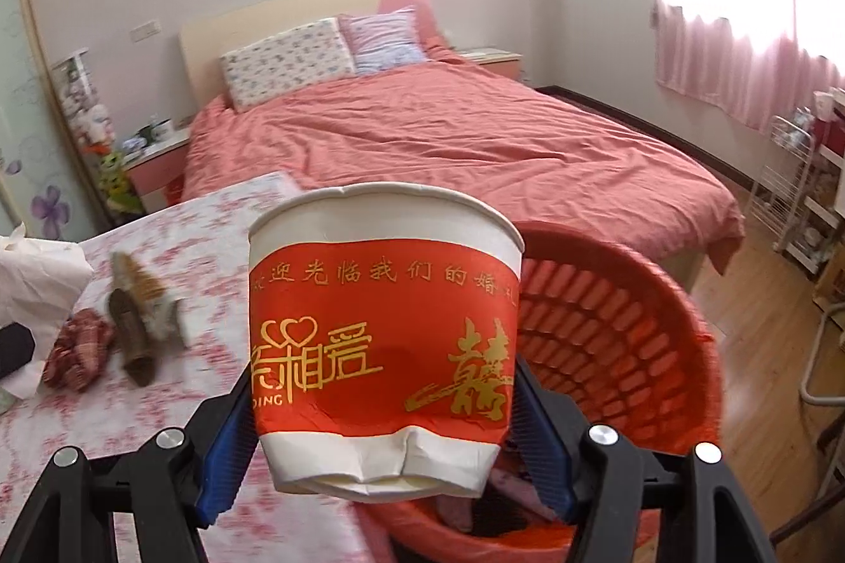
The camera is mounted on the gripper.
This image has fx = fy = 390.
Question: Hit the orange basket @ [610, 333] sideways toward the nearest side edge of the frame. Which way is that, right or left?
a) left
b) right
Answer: b) right

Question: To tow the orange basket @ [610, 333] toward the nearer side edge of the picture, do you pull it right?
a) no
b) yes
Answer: b) yes

